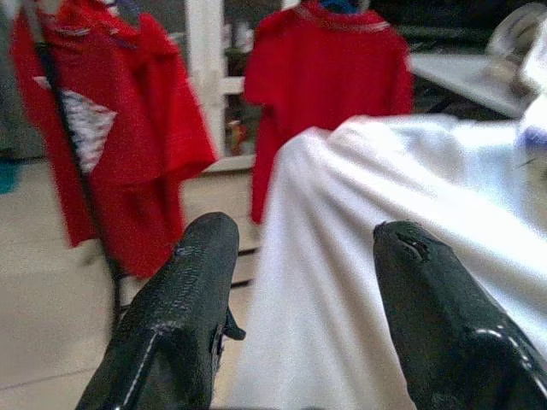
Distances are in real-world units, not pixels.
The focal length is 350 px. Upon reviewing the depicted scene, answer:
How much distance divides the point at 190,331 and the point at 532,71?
0.91 metres

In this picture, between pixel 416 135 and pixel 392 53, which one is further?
pixel 392 53

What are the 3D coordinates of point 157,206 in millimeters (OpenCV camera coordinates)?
(-282, 0, 815)

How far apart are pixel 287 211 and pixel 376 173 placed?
75mm

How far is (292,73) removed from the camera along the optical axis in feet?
2.93

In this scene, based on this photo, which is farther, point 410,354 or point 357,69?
point 357,69

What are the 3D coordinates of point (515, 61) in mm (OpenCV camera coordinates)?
(552, -336, 787)

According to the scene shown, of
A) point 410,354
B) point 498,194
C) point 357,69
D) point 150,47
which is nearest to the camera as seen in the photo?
point 410,354

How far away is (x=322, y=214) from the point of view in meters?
0.21

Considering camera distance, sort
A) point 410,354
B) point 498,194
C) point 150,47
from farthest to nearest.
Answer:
point 150,47, point 498,194, point 410,354

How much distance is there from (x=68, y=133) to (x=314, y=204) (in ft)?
2.37

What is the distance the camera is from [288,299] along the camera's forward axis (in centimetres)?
23.6

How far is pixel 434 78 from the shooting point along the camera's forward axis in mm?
824

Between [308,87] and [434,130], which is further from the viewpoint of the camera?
[308,87]

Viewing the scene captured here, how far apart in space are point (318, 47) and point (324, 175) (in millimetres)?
746

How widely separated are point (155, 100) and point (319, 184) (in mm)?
569

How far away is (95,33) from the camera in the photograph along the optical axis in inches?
24.55

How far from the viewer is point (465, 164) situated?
6.54 inches

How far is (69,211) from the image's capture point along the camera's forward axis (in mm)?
886

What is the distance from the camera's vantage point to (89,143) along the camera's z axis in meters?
0.75

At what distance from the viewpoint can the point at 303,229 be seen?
228 mm

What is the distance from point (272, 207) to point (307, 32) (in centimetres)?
73.0

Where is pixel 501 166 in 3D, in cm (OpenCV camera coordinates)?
(10.5, -1.8, 16.0)
